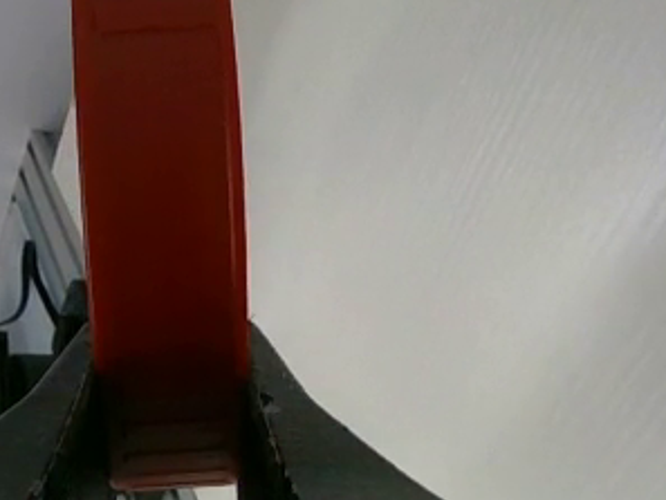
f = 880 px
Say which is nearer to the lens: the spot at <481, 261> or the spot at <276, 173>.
the spot at <481, 261>
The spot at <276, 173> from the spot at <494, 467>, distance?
188 mm
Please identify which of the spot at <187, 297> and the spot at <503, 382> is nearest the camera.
the spot at <187, 297>
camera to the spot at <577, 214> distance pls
293 mm
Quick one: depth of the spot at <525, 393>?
305 mm
